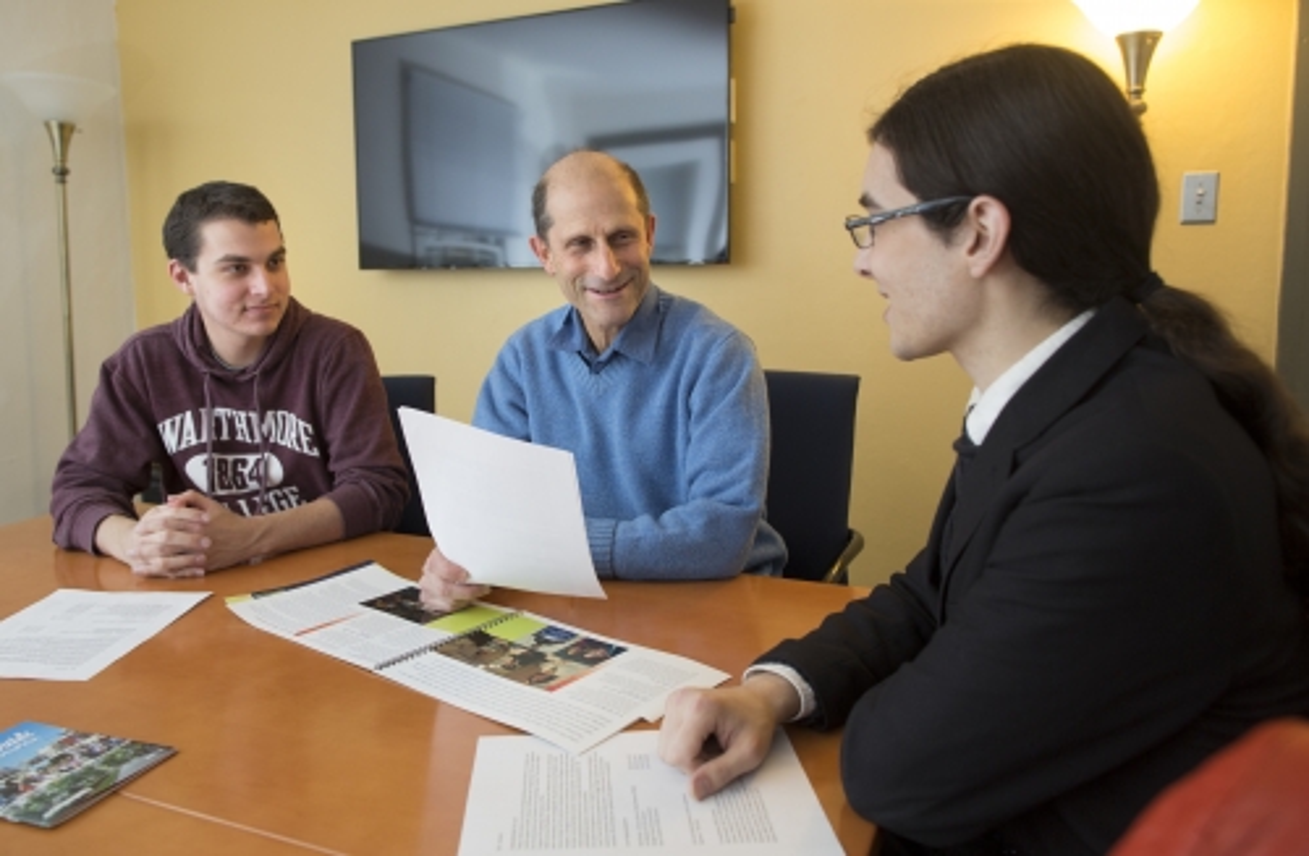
| the man holding paper depth value | 1.65 m |
| farther item, pixel (x=990, y=221) vs the office chair at pixel (x=812, y=472) | The office chair at pixel (x=812, y=472) |
| Euclidean distance the color brochure at pixel (x=480, y=653) to the young man in maroon sweatshirt at pixel (x=229, y=412) | 0.72 m |
| the young man in maroon sweatshirt at pixel (x=229, y=412) distance from lens | 1.77 m |
